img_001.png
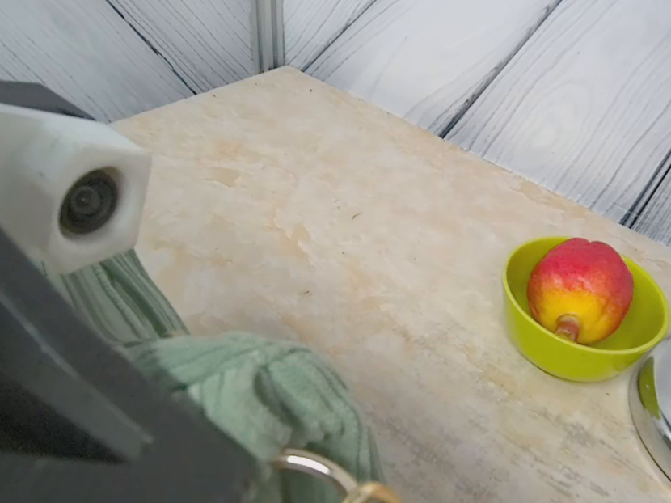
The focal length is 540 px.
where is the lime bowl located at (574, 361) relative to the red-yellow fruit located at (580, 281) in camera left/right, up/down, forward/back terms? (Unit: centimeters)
Left by 0.4 cm / down by 4.7 cm / back by 0.2 cm.
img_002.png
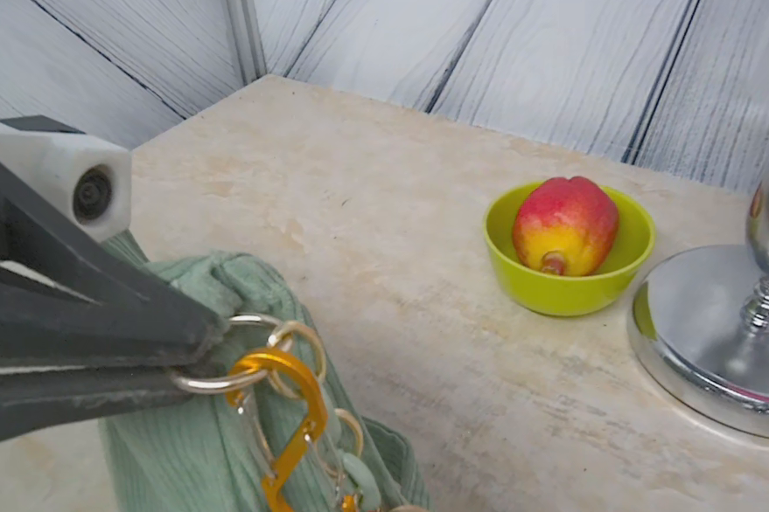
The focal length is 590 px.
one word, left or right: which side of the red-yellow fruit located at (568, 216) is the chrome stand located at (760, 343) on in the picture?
Right.
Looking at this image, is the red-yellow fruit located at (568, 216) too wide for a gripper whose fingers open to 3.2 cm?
Yes.
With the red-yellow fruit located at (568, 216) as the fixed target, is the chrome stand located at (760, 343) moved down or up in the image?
Up.
